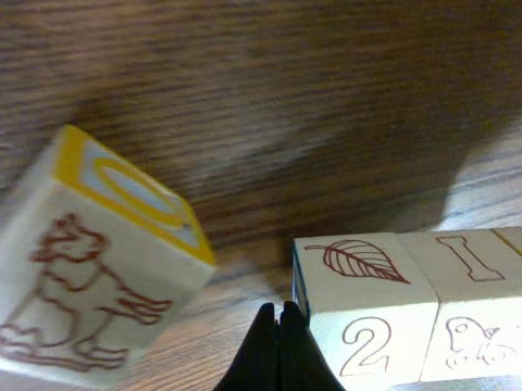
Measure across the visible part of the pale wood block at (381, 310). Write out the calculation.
Physical size ≈ 2.9 cm
Endpoints: (307, 315), (436, 308)
Apparent size = √((436 - 307)² + (315 - 308)²) = 129 px
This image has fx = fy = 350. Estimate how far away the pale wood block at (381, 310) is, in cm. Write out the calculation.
Depth = focal length · physical size / apparent size = 350 · 2.9 / 129 = 7.9 cm
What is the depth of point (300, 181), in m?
0.098
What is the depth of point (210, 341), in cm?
10.8
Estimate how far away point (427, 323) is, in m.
0.081
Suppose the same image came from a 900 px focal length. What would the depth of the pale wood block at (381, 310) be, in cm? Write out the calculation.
Depth = focal length · physical size / apparent size = 900 · 2.9 / 129 = 20.2 cm
